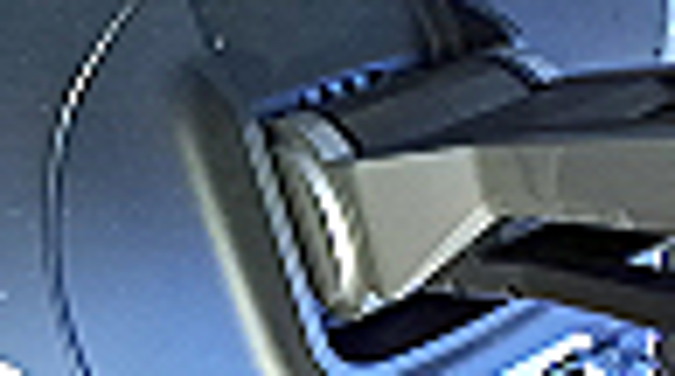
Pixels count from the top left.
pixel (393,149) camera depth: 0.306 metres
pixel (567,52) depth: 0.520 metres
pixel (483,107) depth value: 0.367 metres
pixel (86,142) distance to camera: 0.362 metres
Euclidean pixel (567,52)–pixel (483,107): 0.193 metres
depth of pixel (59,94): 0.358 metres
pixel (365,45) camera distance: 0.475 metres
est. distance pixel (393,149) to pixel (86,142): 0.186 metres
